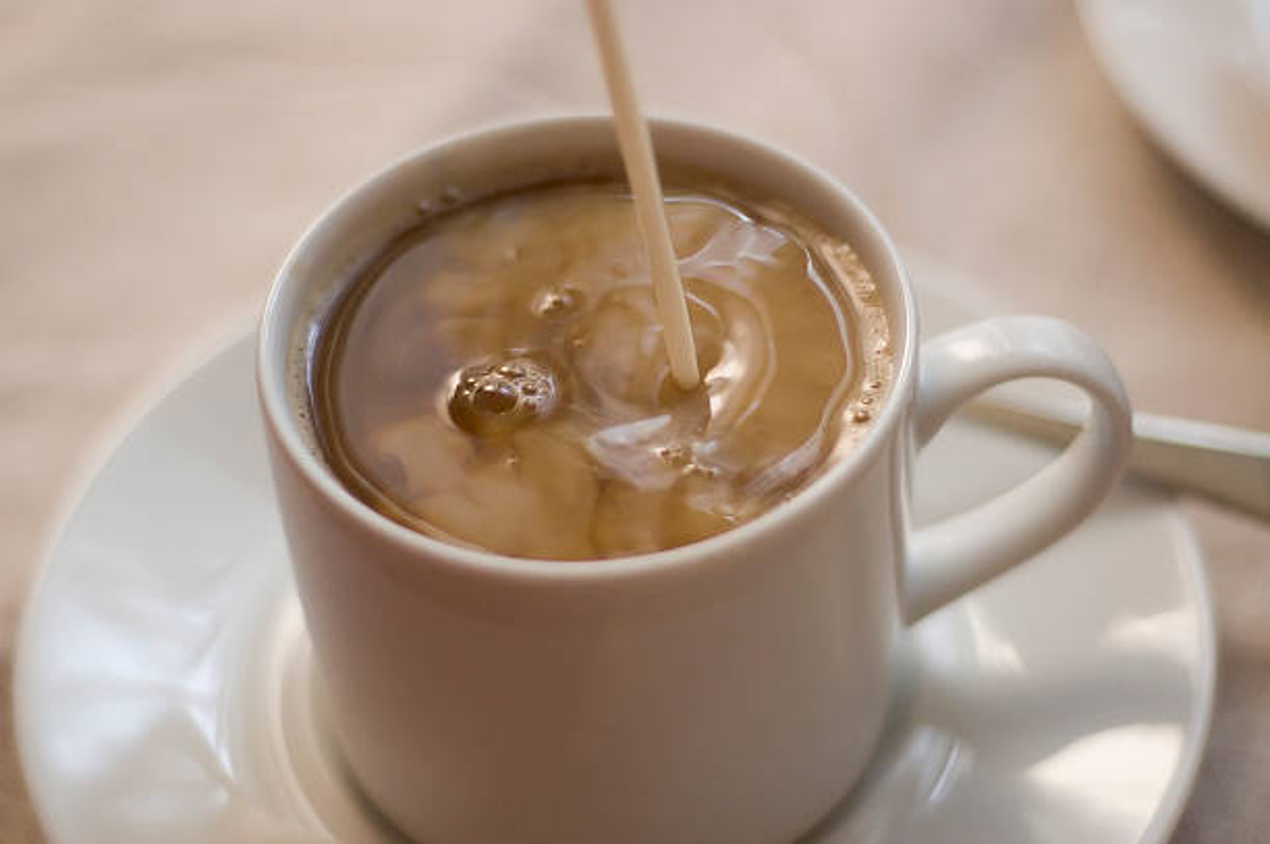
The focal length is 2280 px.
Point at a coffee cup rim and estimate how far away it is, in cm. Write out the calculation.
Position in the image: (580, 569)
Endpoints: (256, 376), (916, 339)
Apparent size = sqrt((916 - 256)^2 + (376 - 339)^2) = 661 px
True size ≈ 7.1 cm
Depth = focal length * true size / apparent size = 2280 * 7.1 / 661 = 24.5 cm
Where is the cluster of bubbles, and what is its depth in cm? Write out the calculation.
Position in the image: (503, 395)
Endpoints: (451, 409), (555, 382)
Apparent size = sqrt((555 - 451)^2 + (409 - 382)^2) = 107 px
True size ≈ 1.2 cm
Depth = focal length * true size / apparent size = 2280 * 1.2 / 107 = 25.6 cm
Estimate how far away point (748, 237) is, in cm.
28.5
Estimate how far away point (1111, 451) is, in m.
0.266
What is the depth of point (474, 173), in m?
0.290
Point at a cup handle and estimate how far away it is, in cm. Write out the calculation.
Position in the image: (1042, 492)
Endpoints: (909, 623), (1059, 320)
Apparent size = sqrt((1059 - 909)^2 + (623 - 320)^2) = 338 px
True size ≈ 4.0 cm
Depth = focal length * true size / apparent size = 2280 * 4.0 / 338 = 27.0 cm
